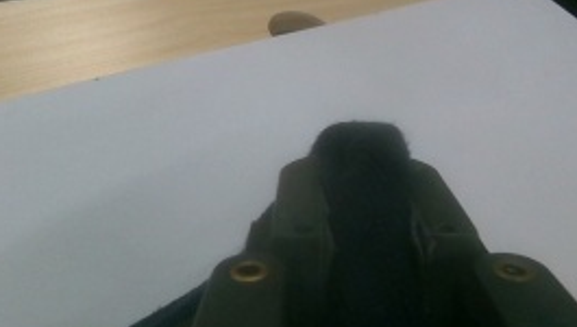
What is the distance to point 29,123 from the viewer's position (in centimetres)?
21.3

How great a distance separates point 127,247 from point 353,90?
0.157 meters

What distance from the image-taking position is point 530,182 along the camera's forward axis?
0.264m

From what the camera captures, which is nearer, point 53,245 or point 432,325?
point 432,325

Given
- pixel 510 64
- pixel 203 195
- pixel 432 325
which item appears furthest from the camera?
pixel 510 64

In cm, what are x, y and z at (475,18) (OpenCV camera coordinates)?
(15.0, -11.6, 37.2)

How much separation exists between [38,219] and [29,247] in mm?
12

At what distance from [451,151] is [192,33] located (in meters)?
0.179

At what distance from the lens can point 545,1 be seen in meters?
0.424

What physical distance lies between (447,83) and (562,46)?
146 mm

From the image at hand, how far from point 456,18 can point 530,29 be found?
0.231 ft

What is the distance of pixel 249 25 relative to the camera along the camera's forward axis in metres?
0.331

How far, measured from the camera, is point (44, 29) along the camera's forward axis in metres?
0.282

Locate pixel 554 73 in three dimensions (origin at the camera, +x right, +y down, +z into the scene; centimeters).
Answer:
(20.0, -6.8, 34.6)

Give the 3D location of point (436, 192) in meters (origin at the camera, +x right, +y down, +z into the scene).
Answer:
(0.030, 0.006, 0.095)

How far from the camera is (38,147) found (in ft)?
0.679

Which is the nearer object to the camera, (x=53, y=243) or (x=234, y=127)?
(x=53, y=243)

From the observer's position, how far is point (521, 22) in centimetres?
38.4

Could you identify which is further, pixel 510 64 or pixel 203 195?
pixel 510 64

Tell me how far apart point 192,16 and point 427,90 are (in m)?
0.164

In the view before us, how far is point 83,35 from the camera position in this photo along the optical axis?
0.286 metres

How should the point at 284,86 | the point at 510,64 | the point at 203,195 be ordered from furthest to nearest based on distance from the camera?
the point at 510,64 → the point at 284,86 → the point at 203,195

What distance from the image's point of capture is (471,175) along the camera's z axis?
257mm
